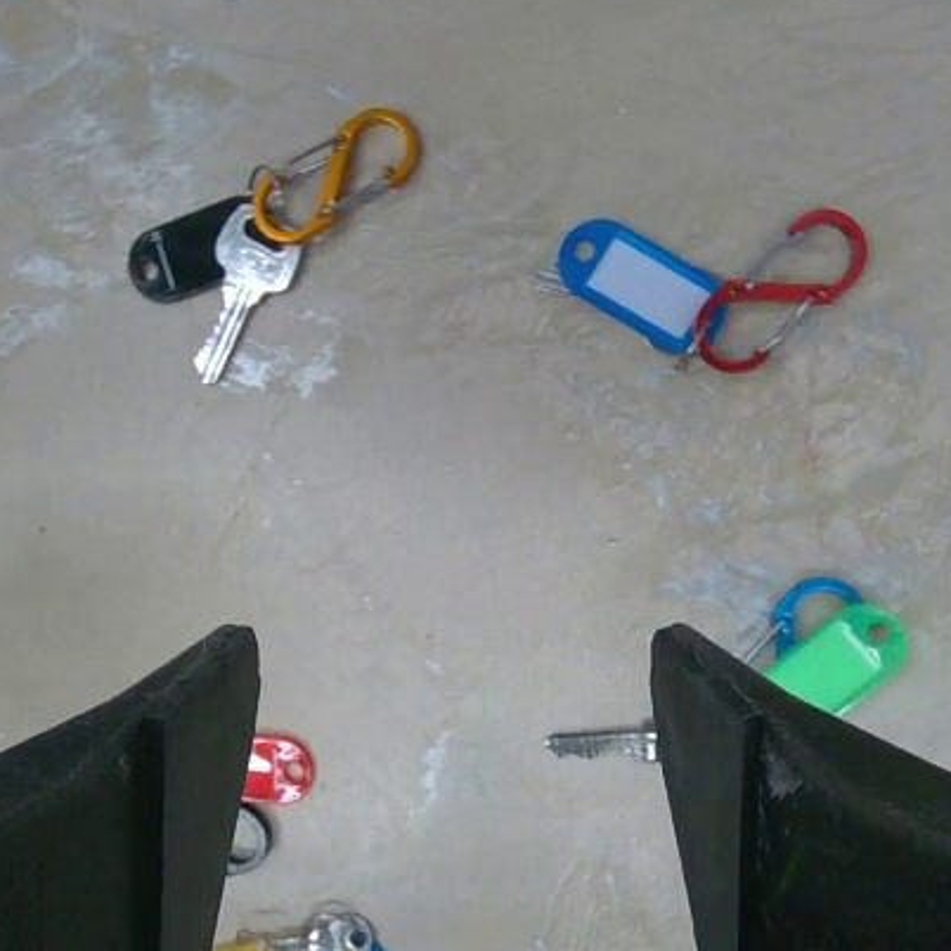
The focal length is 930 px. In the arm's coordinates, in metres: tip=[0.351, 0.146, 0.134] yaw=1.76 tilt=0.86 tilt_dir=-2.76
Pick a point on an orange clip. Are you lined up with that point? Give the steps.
Orange clip: pixel (337, 150)
Going straight down, the gripper lands at: (550, 578)
Error right in the picture ≈ -0.058 m
Error up in the picture ≈ 0.122 m
Picture right, in the arm's axes = (cos(yaw), sin(yaw)) = (cos(1.76), sin(1.76)) = (-0.188, 0.982)
Picture up, in the arm's axes = (-sin(yaw), cos(yaw)) = (-0.982, -0.188)
Move = error right × picture right + error up × picture up = -0.058 × (-0.188, 0.982) + 0.122 × (-0.982, -0.188) = (-0.109, -0.080) m
Target = tip + move = (0.351, 0.146) + (-0.109, -0.080) = (0.242, 0.066) m
Length of the move = √((-0.109)² + (-0.080)²) = 0.135 m
Lined up (within 0.02 m)? 0.135 ≥ 0.02, so no
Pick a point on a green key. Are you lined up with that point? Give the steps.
Green key: pixel (852, 654)
Going straight down, the gripper lands at: (550, 578)
Error right in the picture ≈ 0.081 m
Error up in the picture ≈ -0.019 m
Picture right, in the arm's axes = (cos(yaw), sin(yaw)) = (cos(1.76), sin(1.76)) = (-0.188, 0.982)
Picture up, in the arm's axes = (-sin(yaw), cos(yaw)) = (-0.982, -0.188)
Move = error right × picture right + error up × picture up = 0.081 × (-0.188, 0.982) + (-0.019) × (-0.982, -0.188) = (0.003, 0.083) m
Target = tip + move = (0.351, 0.146) + (0.003, 0.083) = (0.354, 0.229) m
Length of the move = √(0.003² + 0.083²) = 0.083 m
Lined up (within 0.02 m)? 0.083 ≥ 0.02, so no
